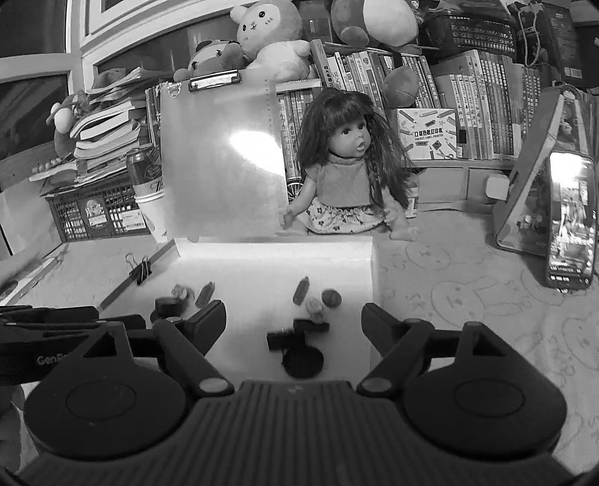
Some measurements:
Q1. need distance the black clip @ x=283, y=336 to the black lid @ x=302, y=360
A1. 1.1in

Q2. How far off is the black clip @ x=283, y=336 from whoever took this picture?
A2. 9.2in

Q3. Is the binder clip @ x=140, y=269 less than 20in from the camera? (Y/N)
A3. Y

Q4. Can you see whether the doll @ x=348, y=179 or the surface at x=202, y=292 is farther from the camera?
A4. The doll @ x=348, y=179

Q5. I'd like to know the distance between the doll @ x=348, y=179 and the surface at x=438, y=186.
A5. 7.8in

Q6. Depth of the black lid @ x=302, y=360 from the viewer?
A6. 8.5in

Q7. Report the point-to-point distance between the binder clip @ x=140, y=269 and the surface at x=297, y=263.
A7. 8.4in

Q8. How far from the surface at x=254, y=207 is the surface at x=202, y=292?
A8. 7.8in

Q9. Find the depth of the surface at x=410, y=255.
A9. 14.1in

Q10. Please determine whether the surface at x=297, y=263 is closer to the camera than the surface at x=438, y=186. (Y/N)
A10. Y

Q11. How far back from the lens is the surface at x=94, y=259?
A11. 18.3in

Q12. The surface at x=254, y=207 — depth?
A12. 18.5in

